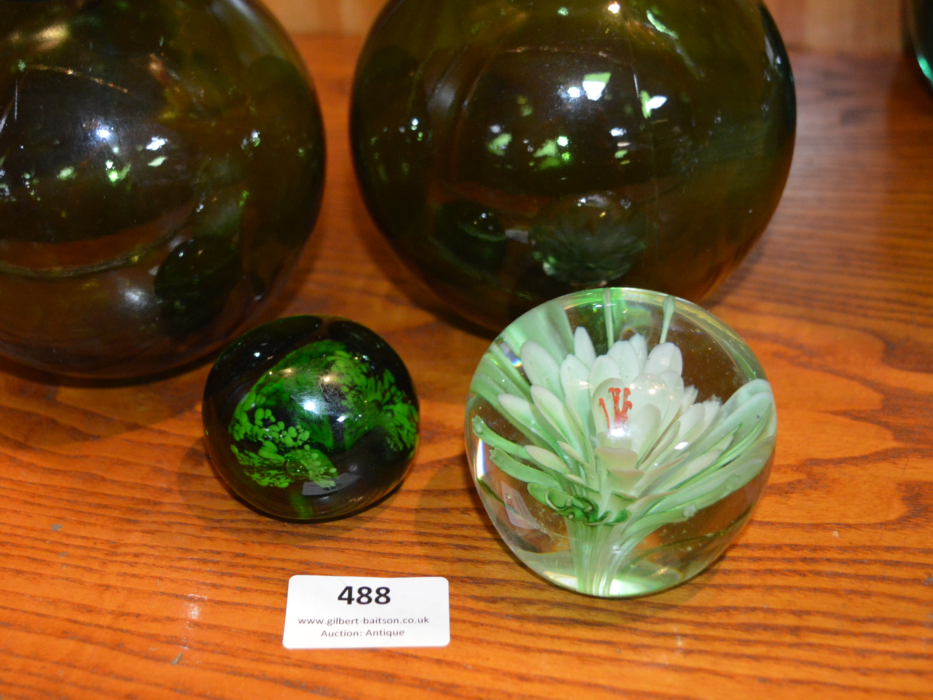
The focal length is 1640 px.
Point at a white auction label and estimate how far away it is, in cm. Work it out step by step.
Pixel: (366, 612)
Endpoints: (286, 611), (449, 612)
Apparent size = sqrt((449 - 286)^2 + (612 - 611)^2) = 163 px
Physical size: about 4.3 cm
Depth = focal length * physical size / apparent size = 1640 * 4.3 / 163 = 43.3 cm
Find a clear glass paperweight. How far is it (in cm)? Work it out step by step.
Pixel: (619, 439)
Endpoints: (616, 595), (624, 289)
Apparent size = sqrt((624 - 616)^2 + (595 - 289)^2) = 306 px
Physical size: about 7.7 cm
Depth = focal length * physical size / apparent size = 1640 * 7.7 / 306 = 41.3 cm
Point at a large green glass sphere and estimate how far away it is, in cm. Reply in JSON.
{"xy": [100, 153], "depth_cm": 43.5}
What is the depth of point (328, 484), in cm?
43.7
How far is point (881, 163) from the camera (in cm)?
59.8
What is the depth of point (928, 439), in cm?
46.8
